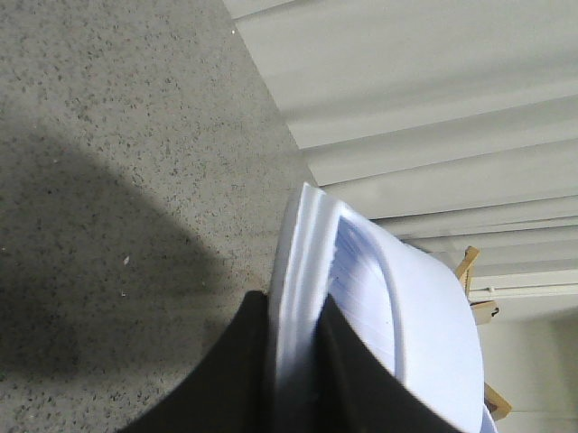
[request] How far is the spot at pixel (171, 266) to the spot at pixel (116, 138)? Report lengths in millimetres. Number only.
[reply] 91
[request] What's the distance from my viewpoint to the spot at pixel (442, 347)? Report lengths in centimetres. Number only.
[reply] 15.8
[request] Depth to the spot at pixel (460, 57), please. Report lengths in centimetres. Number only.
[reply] 54.5
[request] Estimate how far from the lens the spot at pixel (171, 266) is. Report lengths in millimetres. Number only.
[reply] 296
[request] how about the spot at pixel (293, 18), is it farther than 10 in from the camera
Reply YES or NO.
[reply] YES
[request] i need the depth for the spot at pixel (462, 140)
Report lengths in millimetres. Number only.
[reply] 676
